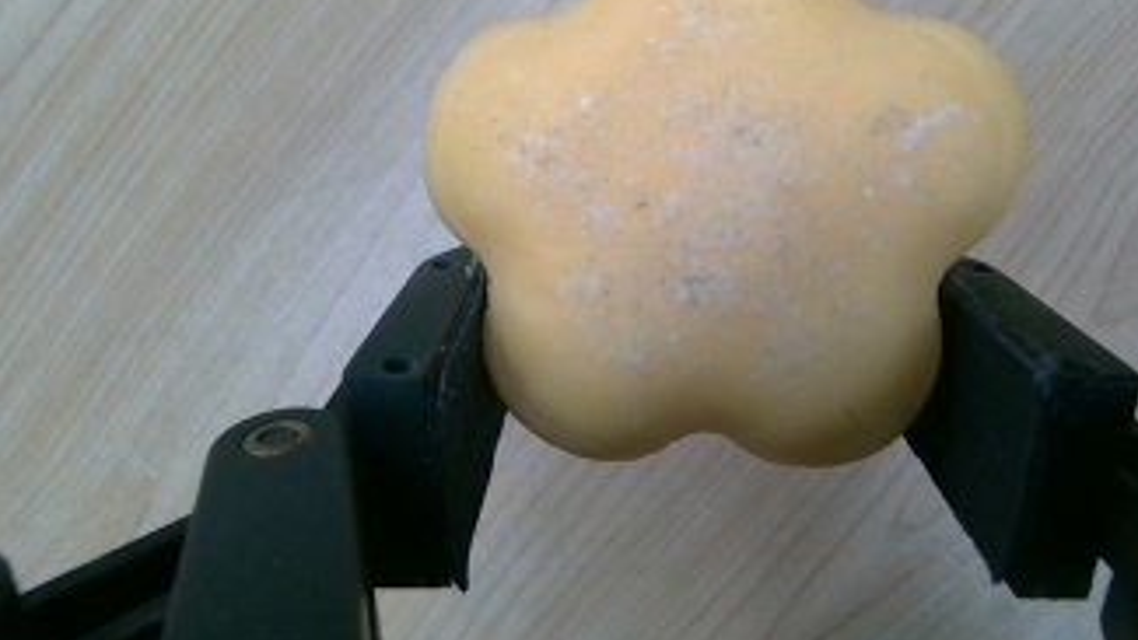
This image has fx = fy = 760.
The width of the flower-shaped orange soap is 53 millimeters.
